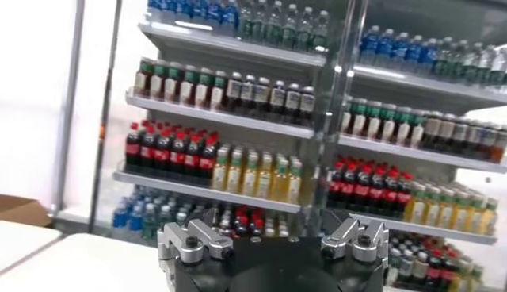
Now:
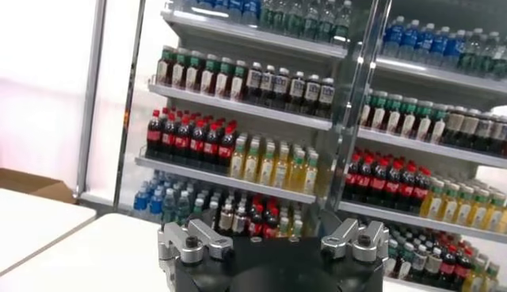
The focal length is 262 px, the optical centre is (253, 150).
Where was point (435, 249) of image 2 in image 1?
[420, 253]
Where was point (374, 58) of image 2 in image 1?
[351, 66]
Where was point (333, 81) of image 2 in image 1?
[313, 89]
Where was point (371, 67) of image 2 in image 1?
[349, 75]
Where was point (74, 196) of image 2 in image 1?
[50, 215]
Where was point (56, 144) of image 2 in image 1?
[30, 161]
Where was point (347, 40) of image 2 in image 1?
[325, 50]
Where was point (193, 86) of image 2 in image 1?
[172, 97]
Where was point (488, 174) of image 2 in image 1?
[466, 177]
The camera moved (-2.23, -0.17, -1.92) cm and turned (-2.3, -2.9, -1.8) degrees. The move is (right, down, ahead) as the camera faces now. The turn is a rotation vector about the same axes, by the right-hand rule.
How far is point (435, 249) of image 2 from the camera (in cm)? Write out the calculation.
Match in image 1: (420, 253)
Lens distortion: small
Without the rotation = (420, 253) rotated by (2.3, 2.9, 1.8) degrees = (433, 250)
Parallax in x = 433 − 435 = -2 px, too small to triangulate
Depth by eye ≈ 127.4 cm
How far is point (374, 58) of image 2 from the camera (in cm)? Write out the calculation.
Match in image 1: (351, 66)
Lens distortion: small
Without the rotation = (351, 66) rotated by (2.3, 2.9, 1.8) degrees = (371, 56)
Parallax in x = 371 − 374 = -3 px, too small to triangulate
Depth by eye ≈ 108.1 cm
